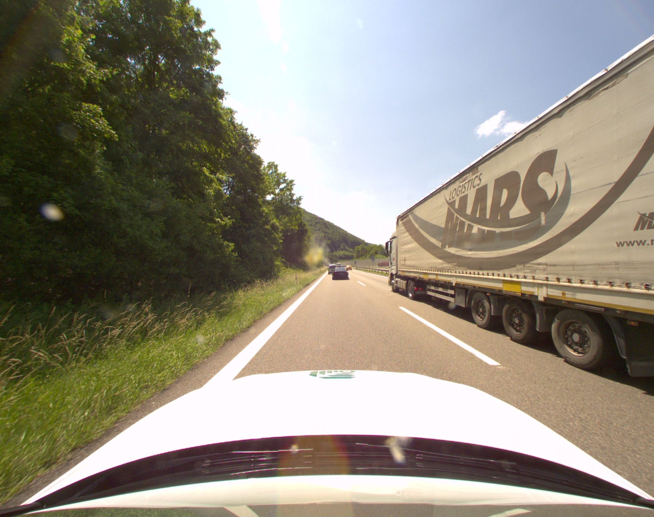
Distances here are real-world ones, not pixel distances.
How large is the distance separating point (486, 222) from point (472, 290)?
1885 mm

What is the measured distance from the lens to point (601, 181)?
3.62 metres

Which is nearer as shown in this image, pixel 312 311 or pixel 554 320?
pixel 554 320

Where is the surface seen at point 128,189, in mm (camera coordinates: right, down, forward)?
(-4756, -1622, 6809)

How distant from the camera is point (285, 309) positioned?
399 inches

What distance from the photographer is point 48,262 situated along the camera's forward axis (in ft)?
19.8

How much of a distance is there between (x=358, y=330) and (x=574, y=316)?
393cm

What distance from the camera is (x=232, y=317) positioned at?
709cm

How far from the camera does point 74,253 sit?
7.38 meters

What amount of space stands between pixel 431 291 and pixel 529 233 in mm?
5303

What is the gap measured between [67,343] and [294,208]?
64.3 m

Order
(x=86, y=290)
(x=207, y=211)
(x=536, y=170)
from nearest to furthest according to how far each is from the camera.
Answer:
(x=536, y=170) → (x=86, y=290) → (x=207, y=211)

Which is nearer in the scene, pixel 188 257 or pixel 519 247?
pixel 519 247

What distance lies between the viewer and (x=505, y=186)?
5.64 m

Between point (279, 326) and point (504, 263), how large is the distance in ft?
17.5

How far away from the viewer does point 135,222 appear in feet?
22.9

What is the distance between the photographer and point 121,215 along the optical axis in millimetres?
7842

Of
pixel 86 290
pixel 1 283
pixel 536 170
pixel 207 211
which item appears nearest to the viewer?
pixel 536 170

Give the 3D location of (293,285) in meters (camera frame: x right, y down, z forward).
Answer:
(-2.20, 1.78, 18.38)

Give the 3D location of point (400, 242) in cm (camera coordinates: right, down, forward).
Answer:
(367, -75, 1393)

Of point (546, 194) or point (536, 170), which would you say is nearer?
point (546, 194)

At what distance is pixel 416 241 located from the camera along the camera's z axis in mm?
11453

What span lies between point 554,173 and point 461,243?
329 cm
